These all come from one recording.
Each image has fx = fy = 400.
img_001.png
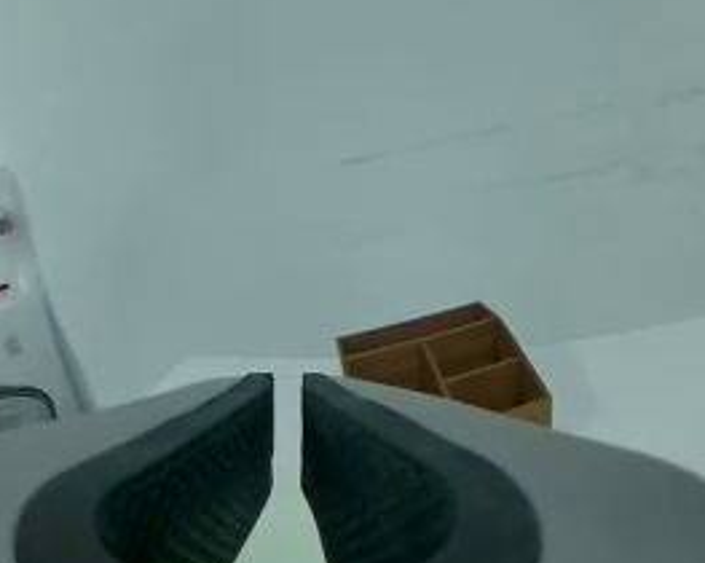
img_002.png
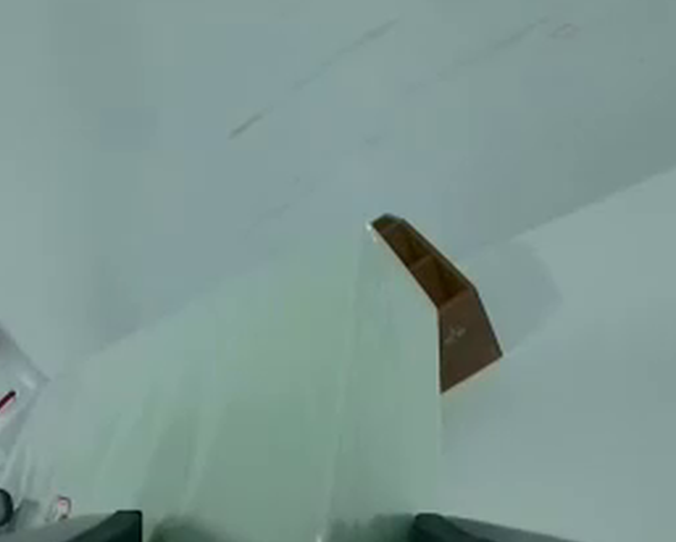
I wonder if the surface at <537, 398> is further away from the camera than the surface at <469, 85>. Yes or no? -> no
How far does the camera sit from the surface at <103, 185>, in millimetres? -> 760
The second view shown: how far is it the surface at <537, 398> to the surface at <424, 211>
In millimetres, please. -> 468
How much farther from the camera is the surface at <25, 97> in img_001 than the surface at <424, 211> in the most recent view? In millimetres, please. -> 173
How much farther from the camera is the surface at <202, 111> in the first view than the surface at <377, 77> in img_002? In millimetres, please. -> 164
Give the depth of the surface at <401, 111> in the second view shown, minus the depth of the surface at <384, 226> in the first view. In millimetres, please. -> -163
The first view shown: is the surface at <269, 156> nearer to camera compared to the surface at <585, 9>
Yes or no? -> no
